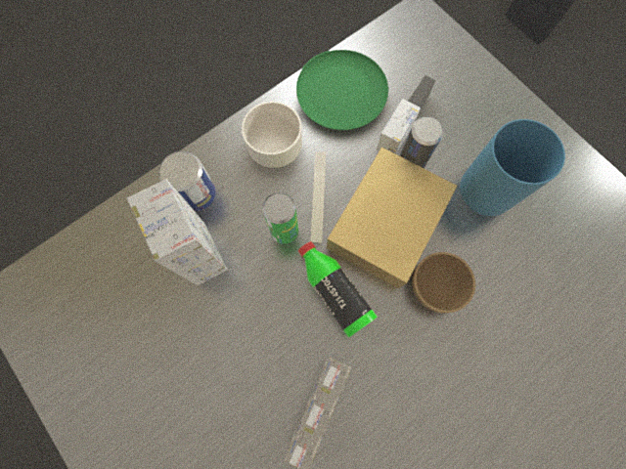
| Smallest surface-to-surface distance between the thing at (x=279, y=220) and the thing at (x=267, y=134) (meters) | 0.105 m |
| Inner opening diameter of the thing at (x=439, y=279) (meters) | 0.097 m |
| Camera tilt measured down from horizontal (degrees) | 74° |
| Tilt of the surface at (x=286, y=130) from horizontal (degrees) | 0° |
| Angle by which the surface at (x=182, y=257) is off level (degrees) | 90° |
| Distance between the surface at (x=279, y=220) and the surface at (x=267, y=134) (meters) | 0.262 m |
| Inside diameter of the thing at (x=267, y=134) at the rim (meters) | 0.106 m |
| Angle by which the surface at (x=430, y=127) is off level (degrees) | 0° |
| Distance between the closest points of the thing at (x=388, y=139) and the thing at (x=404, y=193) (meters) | 0.024 m |
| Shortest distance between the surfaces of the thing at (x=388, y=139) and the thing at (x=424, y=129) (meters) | 0.009 m |
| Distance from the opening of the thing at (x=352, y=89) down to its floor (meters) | 0.016 m |
